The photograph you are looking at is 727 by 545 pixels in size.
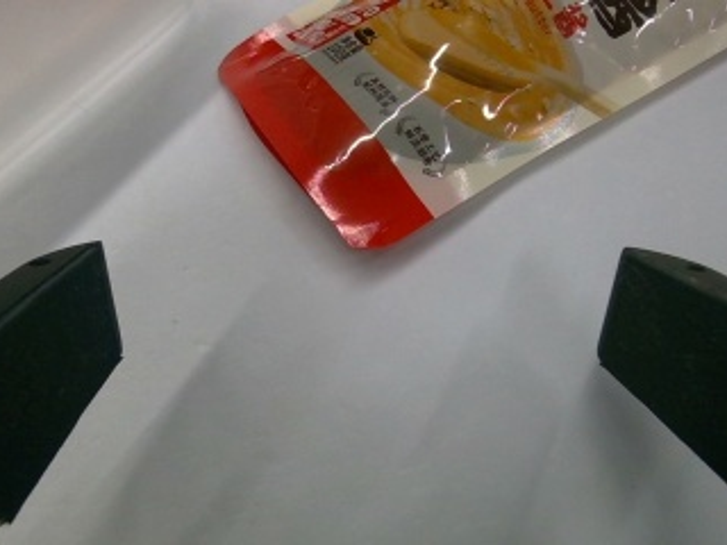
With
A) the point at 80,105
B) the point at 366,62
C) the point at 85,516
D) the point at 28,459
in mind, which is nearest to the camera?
the point at 28,459

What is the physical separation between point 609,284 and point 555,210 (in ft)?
0.08

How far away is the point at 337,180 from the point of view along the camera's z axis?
0.12 meters

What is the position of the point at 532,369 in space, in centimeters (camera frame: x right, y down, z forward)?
(3.8, 2.2, 11.4)

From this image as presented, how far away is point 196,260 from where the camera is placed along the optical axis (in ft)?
0.42

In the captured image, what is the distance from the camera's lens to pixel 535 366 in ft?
0.37

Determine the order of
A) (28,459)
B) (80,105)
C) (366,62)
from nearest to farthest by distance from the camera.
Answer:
(28,459) < (366,62) < (80,105)

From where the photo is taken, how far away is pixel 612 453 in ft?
0.35

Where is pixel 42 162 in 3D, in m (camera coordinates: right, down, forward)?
(-0.101, -0.035, 0.146)

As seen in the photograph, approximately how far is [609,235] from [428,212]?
1.82 inches

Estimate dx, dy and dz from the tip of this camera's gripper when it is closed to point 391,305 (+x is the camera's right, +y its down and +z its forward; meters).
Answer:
(0.006, 0.006, 0.010)

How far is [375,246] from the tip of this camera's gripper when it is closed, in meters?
0.01

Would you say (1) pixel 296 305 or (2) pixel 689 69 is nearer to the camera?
(1) pixel 296 305

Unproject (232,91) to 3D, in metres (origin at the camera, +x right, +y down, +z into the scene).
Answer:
(-0.039, -0.053, 0.142)

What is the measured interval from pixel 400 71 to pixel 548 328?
0.07 metres

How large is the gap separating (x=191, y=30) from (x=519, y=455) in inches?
6.58

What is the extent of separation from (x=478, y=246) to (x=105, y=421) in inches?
3.95

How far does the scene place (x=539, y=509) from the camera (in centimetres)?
10.1

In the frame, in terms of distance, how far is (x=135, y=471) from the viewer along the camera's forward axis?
10.7cm

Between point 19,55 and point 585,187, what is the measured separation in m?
0.16

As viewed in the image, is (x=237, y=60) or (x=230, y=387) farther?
(x=237, y=60)

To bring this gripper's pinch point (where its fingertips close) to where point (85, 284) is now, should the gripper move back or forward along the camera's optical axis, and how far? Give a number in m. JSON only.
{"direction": "back", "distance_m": 0.035}

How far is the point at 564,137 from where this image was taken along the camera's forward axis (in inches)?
5.32

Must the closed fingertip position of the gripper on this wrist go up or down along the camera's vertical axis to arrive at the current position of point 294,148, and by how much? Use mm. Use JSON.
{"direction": "up", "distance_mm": 34}

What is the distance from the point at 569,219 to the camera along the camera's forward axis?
130mm

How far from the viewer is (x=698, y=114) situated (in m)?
0.14

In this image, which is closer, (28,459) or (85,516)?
(28,459)
